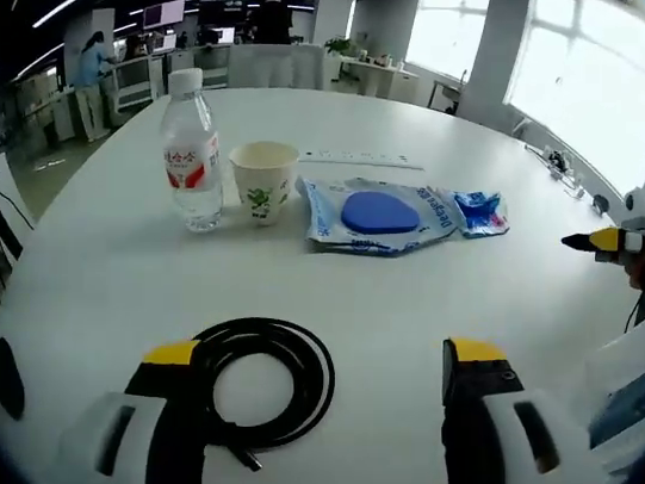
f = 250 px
**Question:** Find which of the spot at pixel (472, 81) and the spot at pixel (323, 211) lies farther from the camera.
**Answer:** spot at pixel (472, 81)

**Question:** quick check: the spot at pixel (425, 415) or the spot at pixel (242, 225) closer to cam?
**Answer:** spot at pixel (425, 415)

**Question:** Give me the range from the camera to the spot at pixel (439, 330). Answer in inches. Digits only.
**Answer:** 8.7

